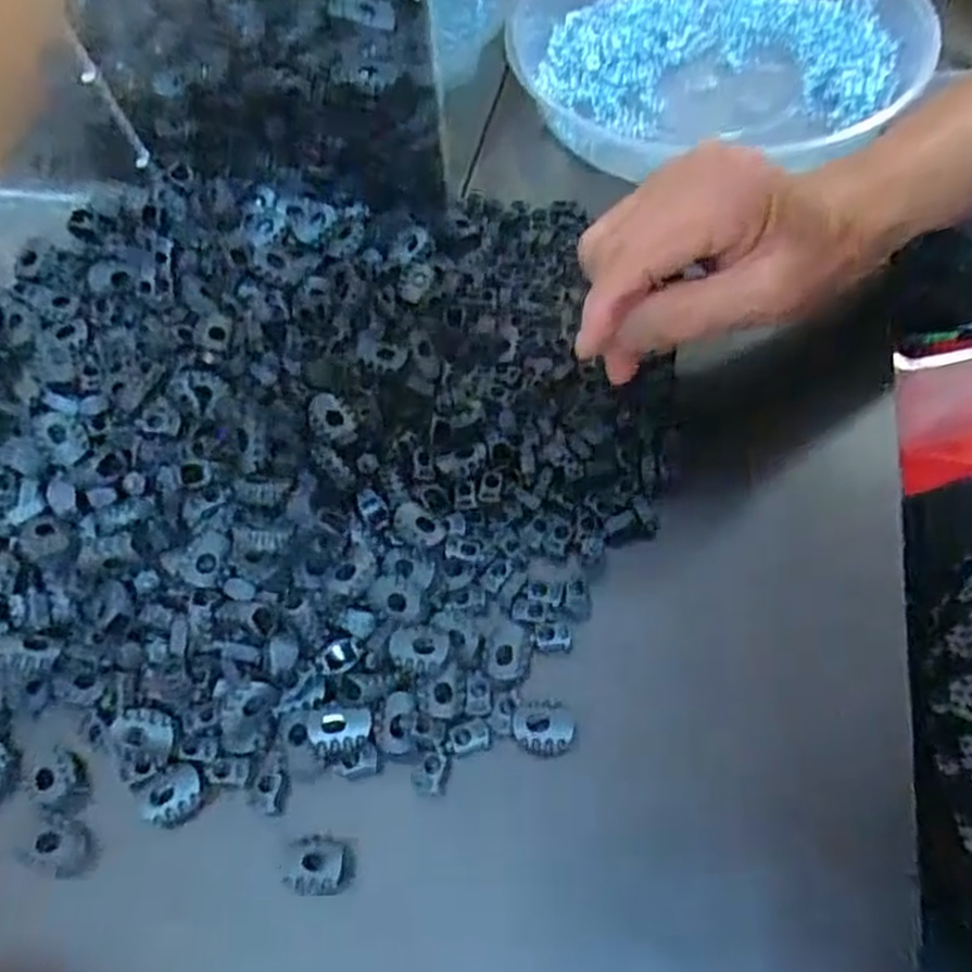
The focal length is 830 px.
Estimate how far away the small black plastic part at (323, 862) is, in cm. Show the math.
Edge pixels: (285, 873), (354, 873)
Actual size ≈ 2.3 cm
Apparent size = 354 − 285 = 69 px
Distance = focal length × actual size ÷ apparent size = 830 × 2.3 ÷ 69 = 27.7 cm
